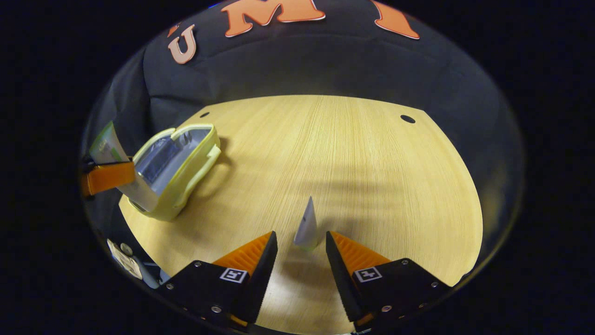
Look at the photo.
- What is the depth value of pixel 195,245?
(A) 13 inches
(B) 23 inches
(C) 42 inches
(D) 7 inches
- (D) 7 inches
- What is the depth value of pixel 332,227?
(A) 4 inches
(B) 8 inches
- (B) 8 inches
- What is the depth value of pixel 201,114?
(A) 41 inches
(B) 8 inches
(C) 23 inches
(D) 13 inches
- (C) 23 inches
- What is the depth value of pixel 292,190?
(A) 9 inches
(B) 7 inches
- (A) 9 inches
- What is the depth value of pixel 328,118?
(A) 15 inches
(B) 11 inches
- (A) 15 inches
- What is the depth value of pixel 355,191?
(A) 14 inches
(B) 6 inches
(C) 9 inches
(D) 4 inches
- (C) 9 inches
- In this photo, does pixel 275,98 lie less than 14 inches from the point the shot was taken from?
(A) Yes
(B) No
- (B) No
